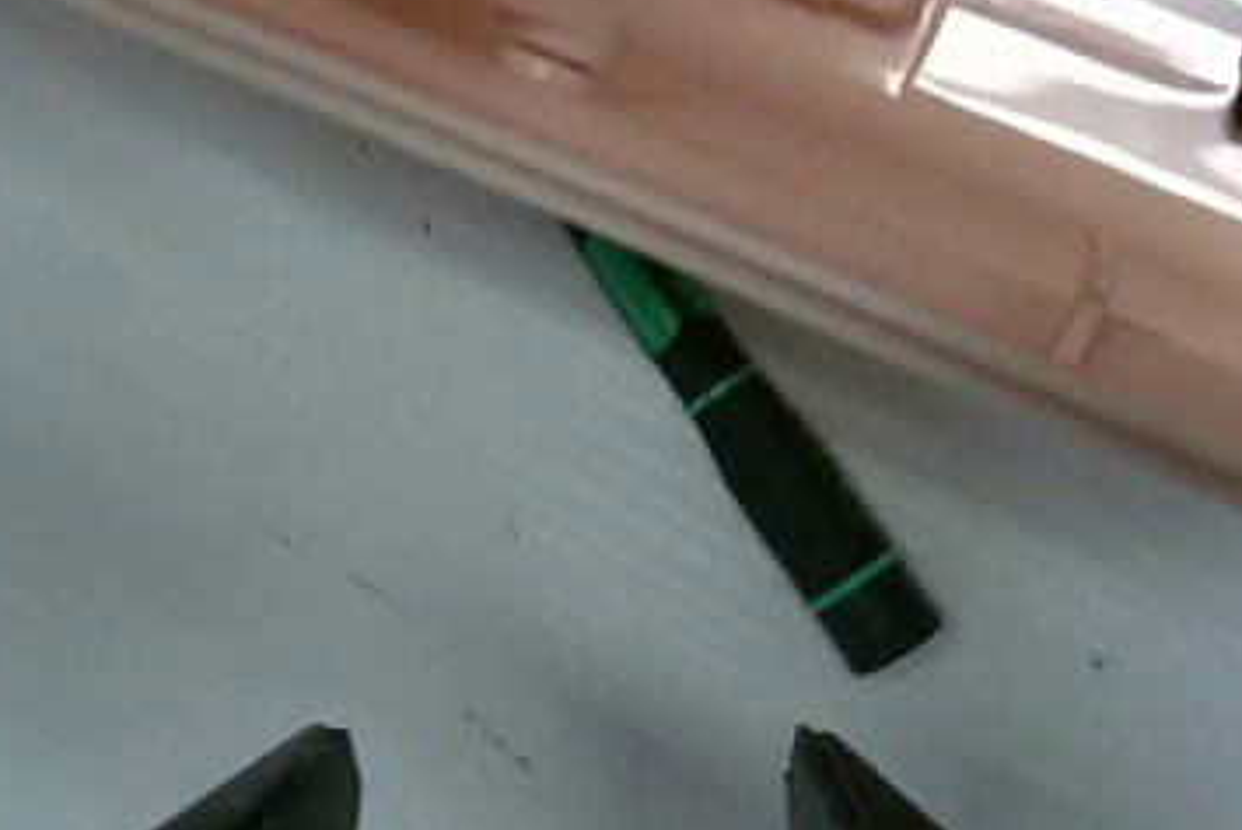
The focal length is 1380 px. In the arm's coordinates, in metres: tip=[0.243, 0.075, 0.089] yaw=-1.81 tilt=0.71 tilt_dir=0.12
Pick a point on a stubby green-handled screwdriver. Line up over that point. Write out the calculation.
Stubby green-handled screwdriver: at (792, 492)
Going straight down, the gripper lands at: (732, 605)
Offset right in the image ≈ 0.011 m
Offset up in the image ≈ 0.020 m
Image right, in the arm's axes = (cos(yaw), sin(yaw)) = (cos(-1.81), sin(-1.81)) = (-0.237, -0.972)
Image up, in the arm's axes = (-sin(yaw), cos(yaw)) = (0.972, -0.237)
Move = offset right * image right + offset up * image up = 0.011 * (-0.237, -0.972) + 0.020 * (0.972, -0.237) = (0.017, -0.015) m
New position = tip + move = (0.243, 0.075) + (0.017, -0.015) = (0.260, 0.060) m
Length of the move = sqrt(0.017^2 + (-0.015)^2) = 0.023 m
Lined up already (within 0.02 m)? 0.023 >= 0.02, so no
